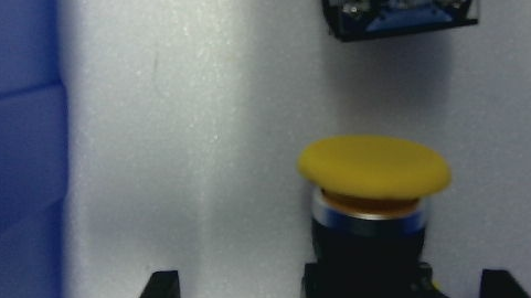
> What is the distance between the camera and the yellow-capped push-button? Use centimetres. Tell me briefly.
Looks like 13 centimeters.
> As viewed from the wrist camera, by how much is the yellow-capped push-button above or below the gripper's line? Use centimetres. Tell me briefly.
Should be 4 centimeters up.
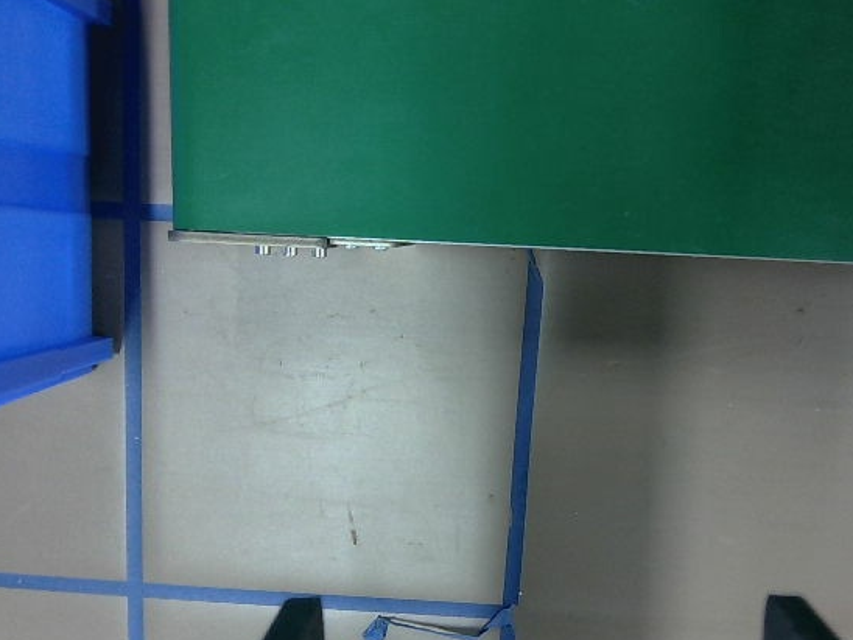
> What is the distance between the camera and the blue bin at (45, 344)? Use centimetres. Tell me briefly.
Looks like 38 centimeters.
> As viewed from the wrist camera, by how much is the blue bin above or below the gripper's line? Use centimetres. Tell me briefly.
Should be 4 centimeters up.
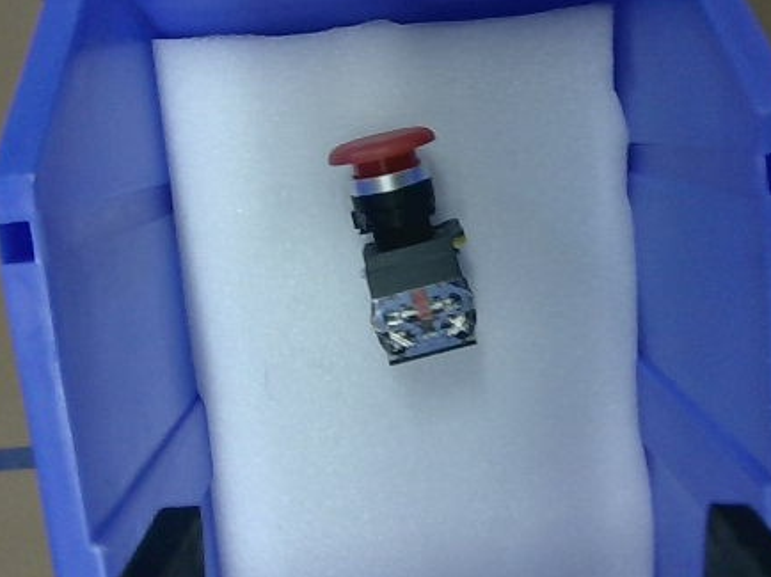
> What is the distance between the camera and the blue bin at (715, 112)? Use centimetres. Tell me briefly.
Looks like 22 centimeters.
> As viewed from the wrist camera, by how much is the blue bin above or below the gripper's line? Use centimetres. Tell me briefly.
Should be 8 centimeters up.
